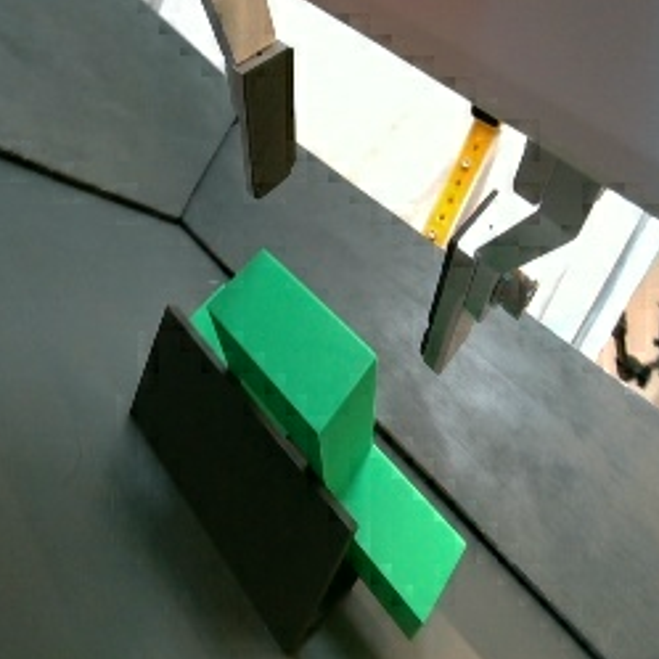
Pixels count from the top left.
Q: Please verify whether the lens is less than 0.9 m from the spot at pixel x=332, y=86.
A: Yep
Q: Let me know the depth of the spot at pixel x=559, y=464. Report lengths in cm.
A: Maybe 37.4 cm.
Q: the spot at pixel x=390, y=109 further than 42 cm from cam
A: Yep
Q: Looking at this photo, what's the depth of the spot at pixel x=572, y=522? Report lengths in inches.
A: About 13.7 in.
